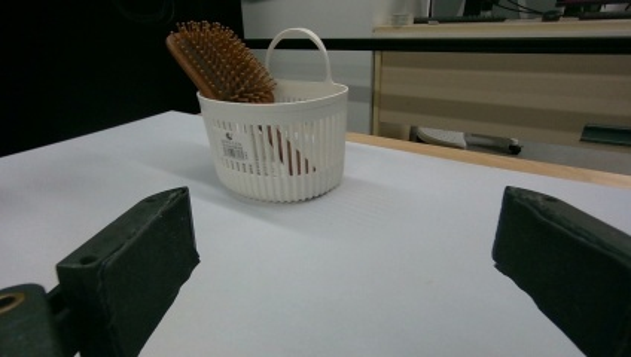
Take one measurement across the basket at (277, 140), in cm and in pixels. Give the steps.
Actual size ~ 14.0 cm
Edge pixels: (208, 135), (346, 102)
Apparent size = sqrt((346 - 208)**2 + (135 - 102)**2) = 142 px
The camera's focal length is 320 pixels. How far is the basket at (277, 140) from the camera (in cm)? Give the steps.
Depth = focal length * actual size / apparent size = 320 * 14.0 / 142 = 31.5 cm
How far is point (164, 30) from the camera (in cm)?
115.1
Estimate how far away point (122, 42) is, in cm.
103.5
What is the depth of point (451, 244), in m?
0.257
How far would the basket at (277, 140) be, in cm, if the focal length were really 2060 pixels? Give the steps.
Depth = focal length * actual size / apparent size = 2060 * 14.0 / 142 = 203.1 cm
